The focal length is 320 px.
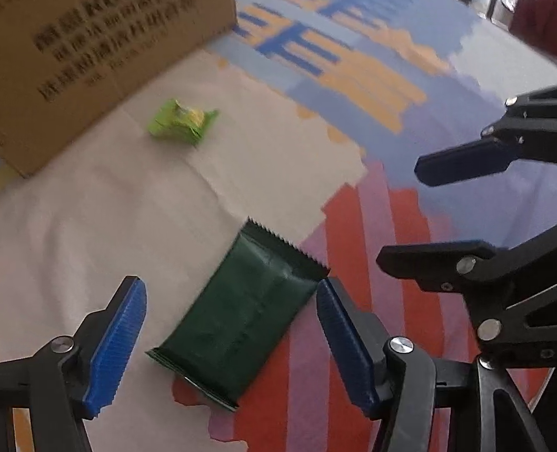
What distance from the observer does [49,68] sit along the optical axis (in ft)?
0.461

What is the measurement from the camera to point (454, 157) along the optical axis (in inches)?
5.41

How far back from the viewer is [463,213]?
0.588ft

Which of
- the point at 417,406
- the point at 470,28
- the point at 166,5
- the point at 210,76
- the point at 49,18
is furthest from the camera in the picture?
the point at 470,28

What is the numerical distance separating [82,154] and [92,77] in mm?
56

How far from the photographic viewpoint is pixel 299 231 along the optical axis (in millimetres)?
175

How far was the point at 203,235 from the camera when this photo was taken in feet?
0.568

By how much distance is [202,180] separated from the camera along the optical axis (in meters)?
0.186

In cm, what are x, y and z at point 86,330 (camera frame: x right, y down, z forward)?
(-5.4, 3.2, 7.8)

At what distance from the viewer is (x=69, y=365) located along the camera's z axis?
6.4 cm

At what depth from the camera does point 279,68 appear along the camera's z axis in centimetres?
22.4

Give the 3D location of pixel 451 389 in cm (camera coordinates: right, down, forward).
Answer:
(4.6, 4.2, 6.8)

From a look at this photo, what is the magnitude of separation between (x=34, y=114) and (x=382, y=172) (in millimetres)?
224

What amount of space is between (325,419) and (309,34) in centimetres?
27.6

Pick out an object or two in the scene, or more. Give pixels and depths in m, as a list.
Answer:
- small light green snack (182, 120): 0.185 m
- dark green snack packet (243, 318): 0.149 m
- cardboard box (77, 36): 0.141 m

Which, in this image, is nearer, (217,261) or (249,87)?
(217,261)

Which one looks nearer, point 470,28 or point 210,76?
point 210,76

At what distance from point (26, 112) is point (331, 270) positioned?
20.6 cm
